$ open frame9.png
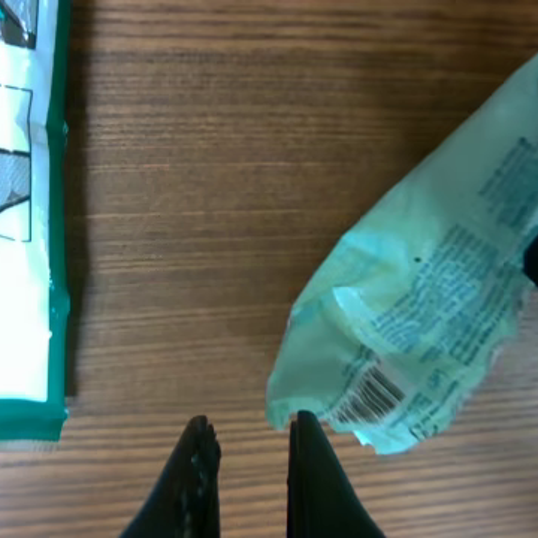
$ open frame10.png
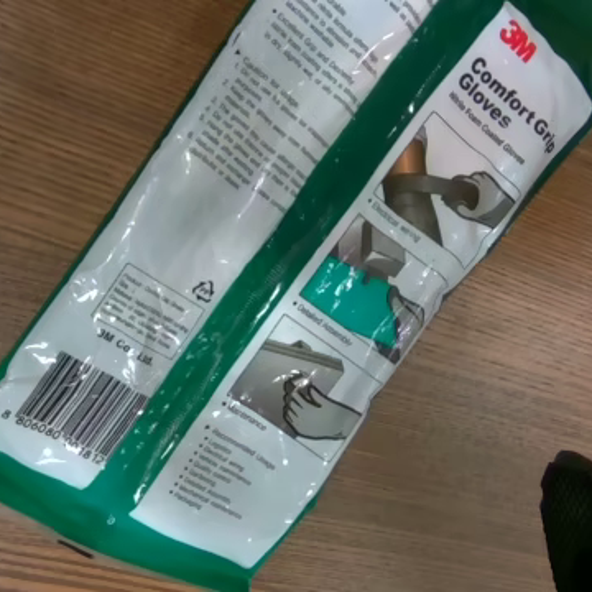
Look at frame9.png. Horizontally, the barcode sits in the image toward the right.
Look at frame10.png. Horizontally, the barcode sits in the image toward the left.
